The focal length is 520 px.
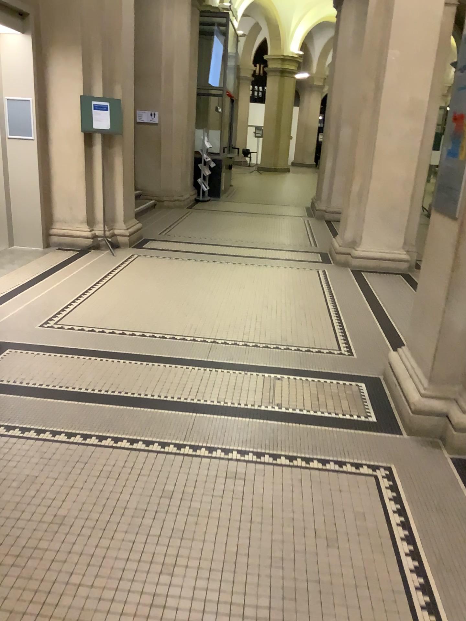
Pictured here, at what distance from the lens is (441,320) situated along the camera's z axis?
2754mm

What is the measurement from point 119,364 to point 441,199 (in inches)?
88.3

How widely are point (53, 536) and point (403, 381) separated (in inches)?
81.1

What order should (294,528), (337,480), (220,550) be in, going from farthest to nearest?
(337,480), (294,528), (220,550)

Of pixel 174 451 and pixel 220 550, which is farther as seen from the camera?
pixel 174 451

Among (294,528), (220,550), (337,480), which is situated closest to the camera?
(220,550)

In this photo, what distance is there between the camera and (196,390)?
3178 mm

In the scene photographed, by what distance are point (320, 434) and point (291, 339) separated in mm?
1311

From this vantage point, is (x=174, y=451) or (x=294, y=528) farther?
(x=174, y=451)

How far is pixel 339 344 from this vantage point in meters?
4.00

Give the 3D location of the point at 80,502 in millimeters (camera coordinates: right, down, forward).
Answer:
(-635, 830, 2158)

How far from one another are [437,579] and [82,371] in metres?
2.30

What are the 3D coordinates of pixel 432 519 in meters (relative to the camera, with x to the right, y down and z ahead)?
(0.85, 0.92, 2.19)

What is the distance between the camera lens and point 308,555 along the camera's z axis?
197 cm

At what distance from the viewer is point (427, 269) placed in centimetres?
302

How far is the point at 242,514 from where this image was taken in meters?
2.16

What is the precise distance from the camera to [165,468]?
2.41 meters

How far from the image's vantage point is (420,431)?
284cm

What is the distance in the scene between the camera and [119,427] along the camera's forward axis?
2.73 meters

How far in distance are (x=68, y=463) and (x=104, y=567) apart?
2.19ft

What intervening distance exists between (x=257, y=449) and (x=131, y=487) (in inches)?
26.4

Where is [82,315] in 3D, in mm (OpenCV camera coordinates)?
(-1237, 97, 4270)

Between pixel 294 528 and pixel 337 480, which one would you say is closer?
pixel 294 528
